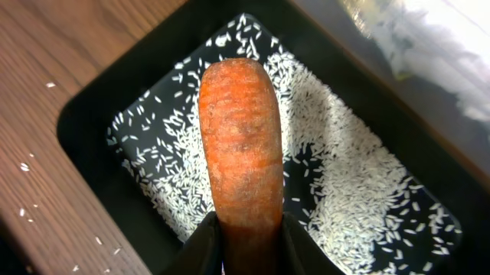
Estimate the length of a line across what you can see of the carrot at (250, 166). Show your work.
True size ~ 2.4 cm
Edge pixels: (208, 170), (281, 164)
Size in the image = sqrt((281 - 208)**2 + (170 - 164)**2) = 73 px
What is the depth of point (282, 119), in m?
0.20
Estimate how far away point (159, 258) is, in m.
0.17
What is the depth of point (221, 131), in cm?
7.5
